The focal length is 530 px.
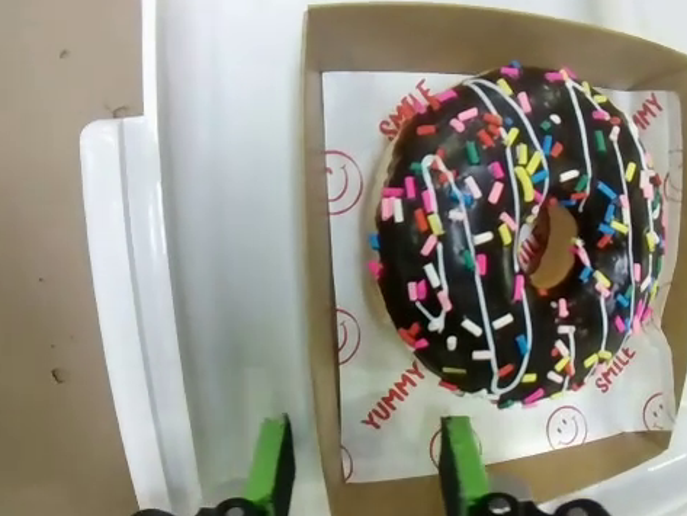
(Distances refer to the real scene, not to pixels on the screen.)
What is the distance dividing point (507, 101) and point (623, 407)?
12.0cm

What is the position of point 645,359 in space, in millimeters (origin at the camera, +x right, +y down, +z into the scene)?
(106, 34, 163)

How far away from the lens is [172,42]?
0.415 feet

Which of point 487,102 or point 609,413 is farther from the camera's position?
point 609,413

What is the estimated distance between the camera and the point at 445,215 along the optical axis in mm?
116

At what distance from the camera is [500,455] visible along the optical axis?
16.2cm

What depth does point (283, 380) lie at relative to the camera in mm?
149

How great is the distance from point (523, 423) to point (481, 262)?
75 mm

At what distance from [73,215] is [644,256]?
0.502 ft

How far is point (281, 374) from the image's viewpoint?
0.488 ft

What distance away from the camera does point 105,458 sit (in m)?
0.142

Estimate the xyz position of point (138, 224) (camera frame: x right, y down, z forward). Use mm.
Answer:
(-42, -7, 104)

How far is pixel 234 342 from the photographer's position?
0.474ft

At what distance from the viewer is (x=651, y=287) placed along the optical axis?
0.132m

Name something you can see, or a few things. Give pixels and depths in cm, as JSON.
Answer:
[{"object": "small brown cardboard tray", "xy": [491, 35], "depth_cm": 12.1}, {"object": "white display tray", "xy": [217, 217], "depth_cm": 13.7}, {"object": "chocolate-glazed donut", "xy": [462, 247], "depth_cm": 11.7}]

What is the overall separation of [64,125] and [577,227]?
0.137m
